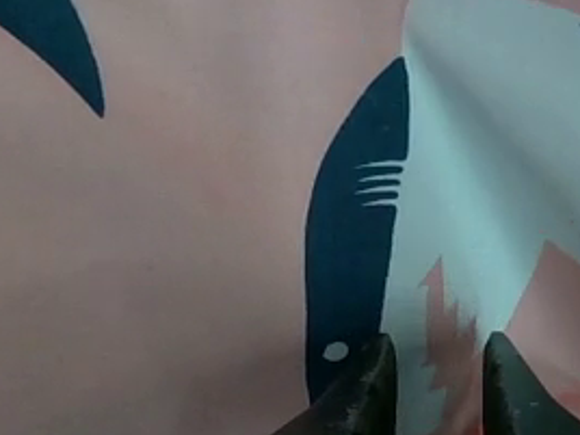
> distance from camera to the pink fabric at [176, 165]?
Maybe 16.2 centimeters.
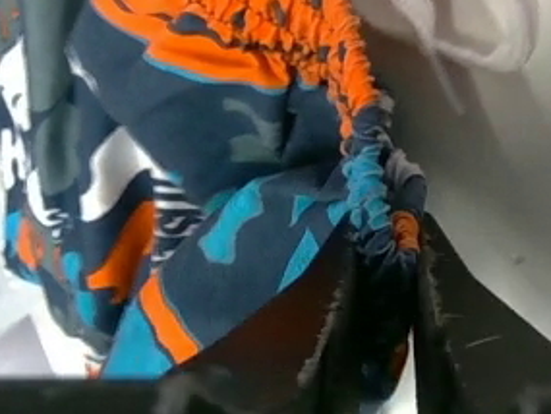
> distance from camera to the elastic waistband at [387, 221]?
Maybe 12.0 centimeters.
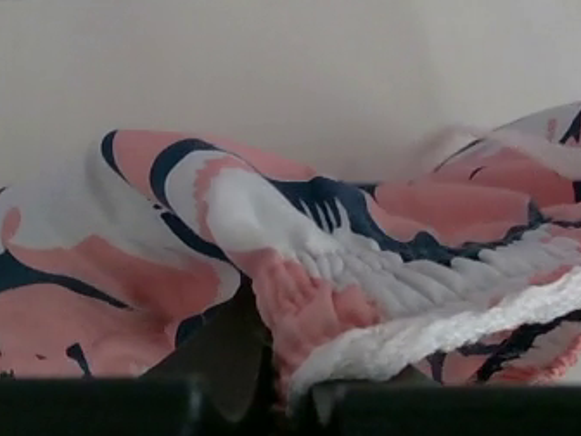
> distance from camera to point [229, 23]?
Maybe 62.3 centimeters.
